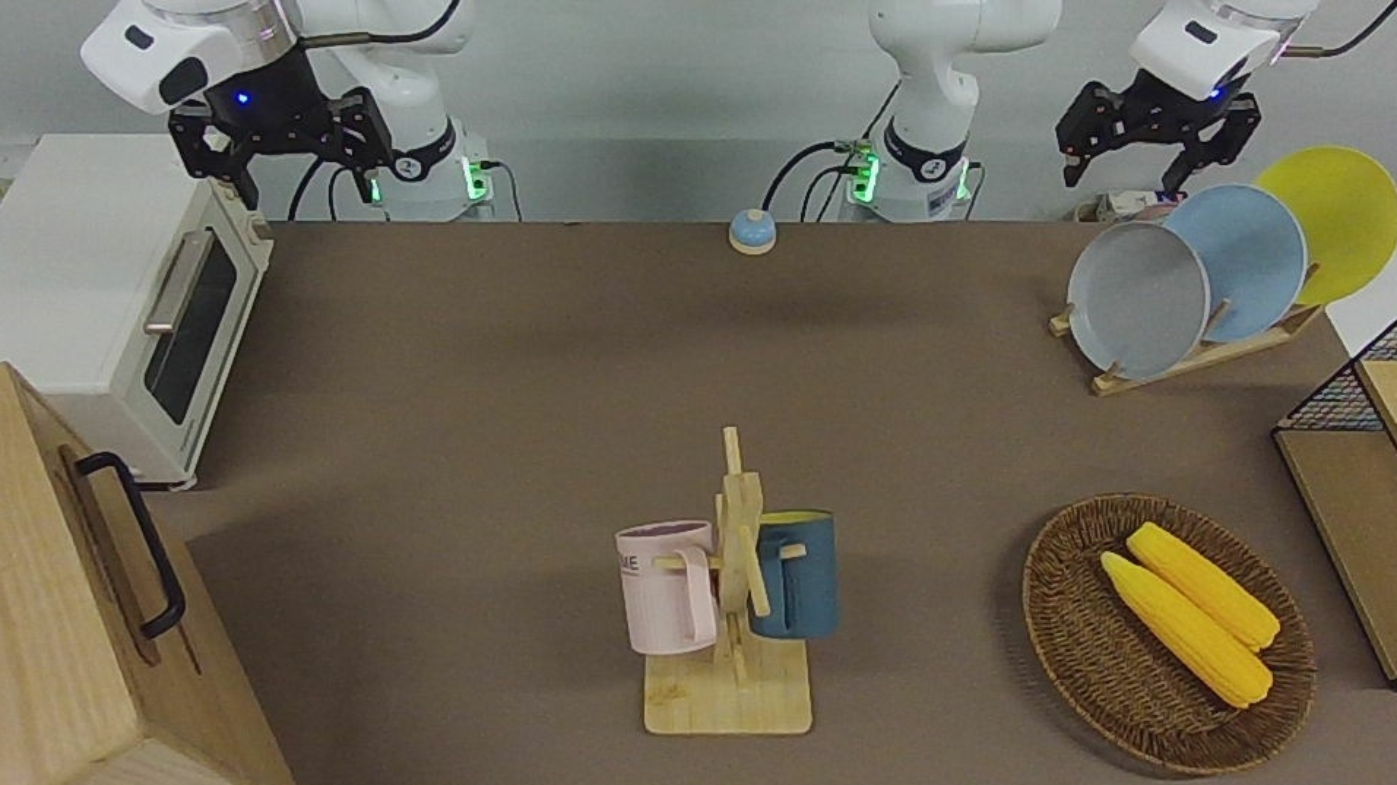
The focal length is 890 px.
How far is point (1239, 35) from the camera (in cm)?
64.3
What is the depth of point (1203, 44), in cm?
64.5
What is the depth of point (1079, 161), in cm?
80.3
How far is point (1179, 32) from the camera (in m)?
0.651
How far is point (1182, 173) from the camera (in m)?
0.812
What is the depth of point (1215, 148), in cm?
78.6
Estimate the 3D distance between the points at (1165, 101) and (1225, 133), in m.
0.096
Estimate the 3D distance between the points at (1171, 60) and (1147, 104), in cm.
9.0
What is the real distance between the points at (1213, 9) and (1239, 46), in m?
0.033
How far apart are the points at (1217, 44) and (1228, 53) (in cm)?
1.0
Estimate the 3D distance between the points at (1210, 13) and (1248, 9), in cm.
2.3
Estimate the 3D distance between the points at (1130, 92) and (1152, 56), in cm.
9.7
